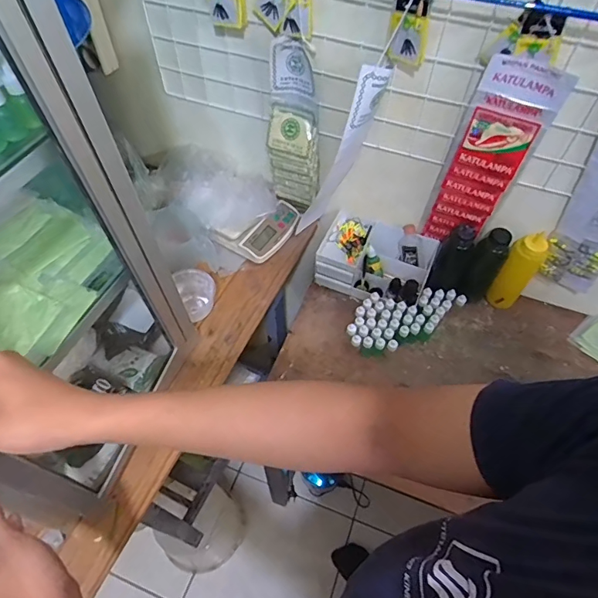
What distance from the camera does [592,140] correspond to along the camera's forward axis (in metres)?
0.651

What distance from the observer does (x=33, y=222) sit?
602mm

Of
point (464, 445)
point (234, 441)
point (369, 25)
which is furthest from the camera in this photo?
point (369, 25)

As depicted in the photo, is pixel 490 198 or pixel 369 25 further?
pixel 490 198

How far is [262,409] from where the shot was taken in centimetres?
37.6

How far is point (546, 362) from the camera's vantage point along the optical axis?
88.8cm

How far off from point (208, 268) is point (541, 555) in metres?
0.741

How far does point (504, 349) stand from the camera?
2.972ft

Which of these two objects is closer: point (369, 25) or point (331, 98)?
point (369, 25)

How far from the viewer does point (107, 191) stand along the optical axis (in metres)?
0.486

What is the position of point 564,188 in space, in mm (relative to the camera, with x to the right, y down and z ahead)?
(438, -183, 740)

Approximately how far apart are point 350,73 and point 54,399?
2.117ft

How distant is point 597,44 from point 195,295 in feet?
2.347

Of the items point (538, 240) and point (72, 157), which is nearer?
point (72, 157)

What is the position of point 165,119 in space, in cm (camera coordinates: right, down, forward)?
(-28.1, -37.9, 94.6)

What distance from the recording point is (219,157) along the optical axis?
98.0cm

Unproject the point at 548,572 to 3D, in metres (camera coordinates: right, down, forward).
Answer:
(0.127, 0.140, 0.229)

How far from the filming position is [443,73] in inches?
26.50

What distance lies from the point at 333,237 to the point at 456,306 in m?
0.293

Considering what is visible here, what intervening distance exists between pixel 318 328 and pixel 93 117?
23.52 inches

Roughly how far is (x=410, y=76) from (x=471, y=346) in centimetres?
52.4

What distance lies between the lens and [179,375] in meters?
0.794

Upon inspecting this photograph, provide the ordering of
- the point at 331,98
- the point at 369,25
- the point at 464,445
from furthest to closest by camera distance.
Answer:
the point at 331,98 > the point at 369,25 > the point at 464,445
